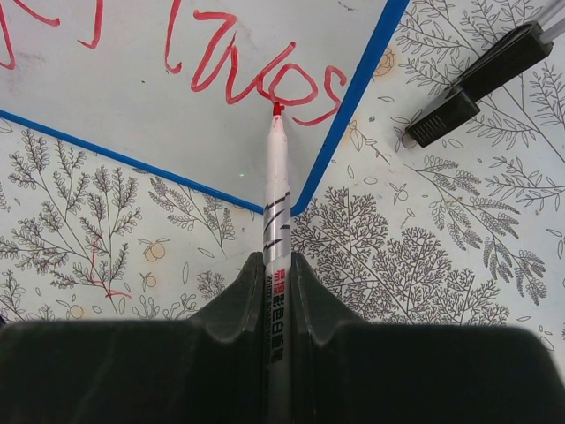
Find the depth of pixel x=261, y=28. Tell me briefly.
The z-distance from the camera to pixel x=261, y=28 is 122 mm.
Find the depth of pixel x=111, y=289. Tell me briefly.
The z-distance from the camera to pixel x=111, y=289 is 215 mm.
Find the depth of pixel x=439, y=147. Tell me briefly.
The z-distance from the camera to pixel x=439, y=147 is 190 mm.
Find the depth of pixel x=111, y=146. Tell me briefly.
The z-distance from the camera to pixel x=111, y=146 is 191 mm.
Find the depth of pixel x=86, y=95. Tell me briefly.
The z-distance from the camera to pixel x=86, y=95 is 169 mm.
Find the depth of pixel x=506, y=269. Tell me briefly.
The z-distance from the camera to pixel x=506, y=269 is 197 mm.
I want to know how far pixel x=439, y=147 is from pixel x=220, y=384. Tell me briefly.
The 3D distance between pixel x=439, y=147 and pixel x=220, y=384 comes to 183 mm.
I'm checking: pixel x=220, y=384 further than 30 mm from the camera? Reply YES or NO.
YES
